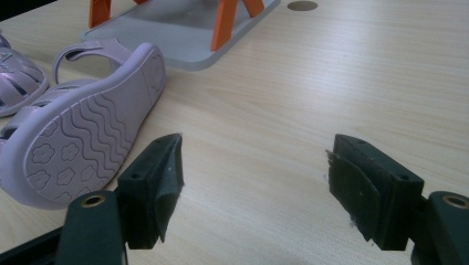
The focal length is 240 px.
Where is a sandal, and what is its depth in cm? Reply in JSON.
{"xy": [68, 137], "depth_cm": 14.0}
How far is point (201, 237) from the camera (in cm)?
15.0
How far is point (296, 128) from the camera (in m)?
0.21
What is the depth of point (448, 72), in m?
0.24
